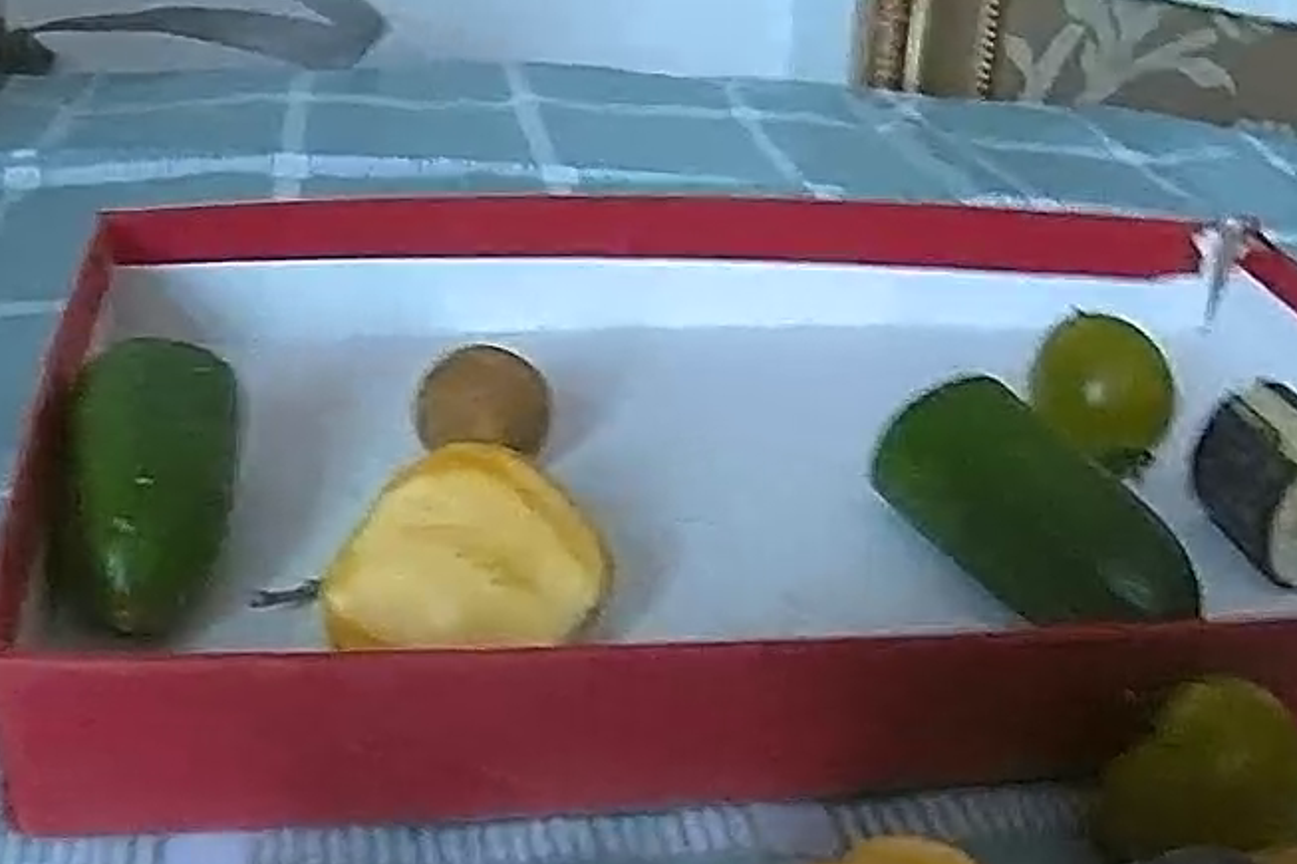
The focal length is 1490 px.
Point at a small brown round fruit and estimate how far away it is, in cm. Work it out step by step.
Pixel: (485, 396)
Opposite edges: (415, 393), (553, 404)
Span in the image = sqrt((553 - 415)^2 + (404 - 393)^2) = 138 px
Real span: about 2.8 cm
Depth = focal length * real span / span in the image = 1490 * 2.8 / 138 = 30.2 cm
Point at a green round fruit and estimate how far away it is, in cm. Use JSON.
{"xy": [1101, 380], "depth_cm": 32.0}
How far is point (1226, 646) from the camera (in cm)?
22.6
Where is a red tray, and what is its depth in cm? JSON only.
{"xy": [773, 729], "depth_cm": 22.1}
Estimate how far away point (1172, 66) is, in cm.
75.3
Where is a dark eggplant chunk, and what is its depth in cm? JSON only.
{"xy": [1286, 481], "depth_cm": 28.3}
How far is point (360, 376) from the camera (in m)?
0.346
